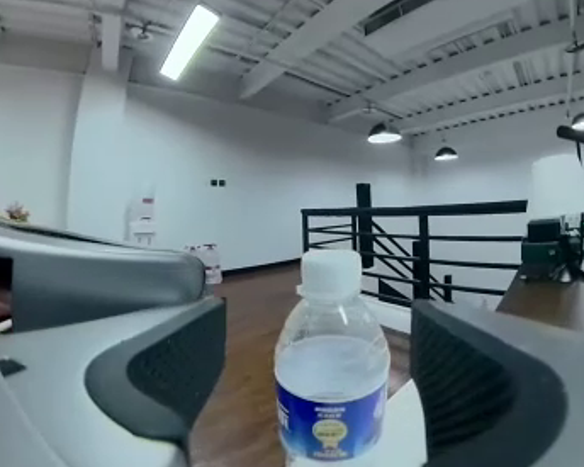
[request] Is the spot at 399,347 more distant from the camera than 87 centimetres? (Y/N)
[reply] Y.
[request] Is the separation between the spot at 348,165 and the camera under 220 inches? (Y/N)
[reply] Y.
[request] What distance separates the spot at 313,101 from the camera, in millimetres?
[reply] Depth: 3819 millimetres.
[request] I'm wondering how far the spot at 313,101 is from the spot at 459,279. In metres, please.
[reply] Just about 4.331 metres.
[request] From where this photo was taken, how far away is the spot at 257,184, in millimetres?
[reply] The depth is 3515 millimetres.
